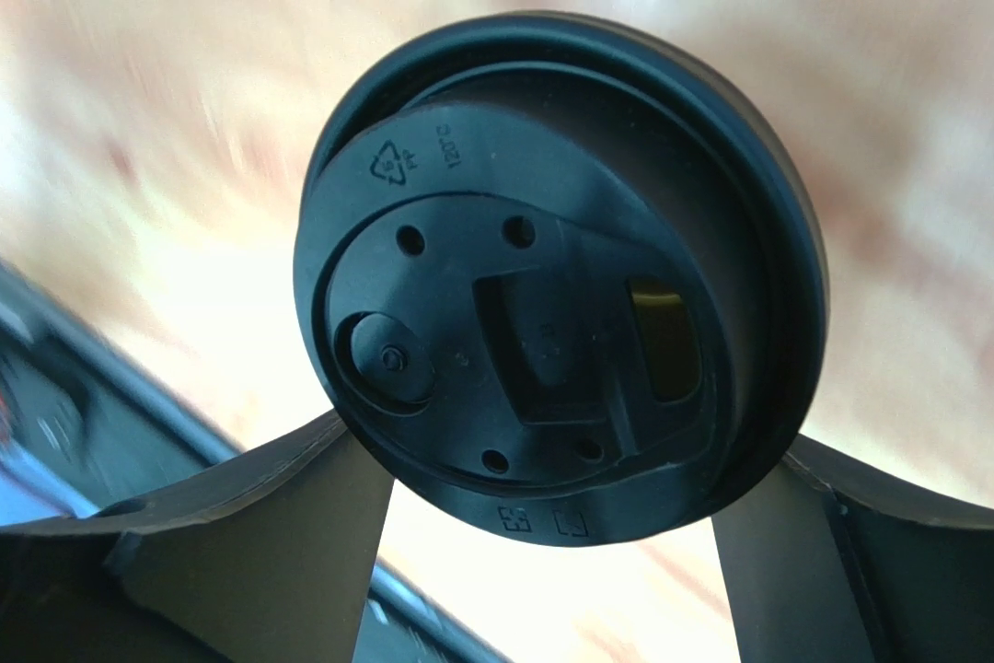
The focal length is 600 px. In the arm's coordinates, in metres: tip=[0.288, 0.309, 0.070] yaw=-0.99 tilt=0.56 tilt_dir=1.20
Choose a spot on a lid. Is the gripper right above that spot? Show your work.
Lid: pixel (549, 261)
Where the gripper would land: (545, 397)
Offset right in the image ≈ 0.020 m
Offset up in the image ≈ 0.053 m
Image right, in the arm's axes = (cos(yaw), sin(yaw)) = (cos(-0.99), sin(-0.99)) = (0.549, -0.836)
Image up, in the arm's axes = (-sin(yaw), cos(yaw)) = (0.836, 0.549)
Move = offset right · image right + offset up · image up = 0.020 · (0.549, -0.836) + 0.053 · (0.836, 0.549) = (0.055, 0.012) m
Target = tip + move = (0.288, 0.309) + (0.055, 0.012) = (0.343, 0.321) m
Distance to move = √(0.055² + 0.012²) = 0.056 m
Lined up (within 0.02 m)? 0.056 ≥ 0.02, so no
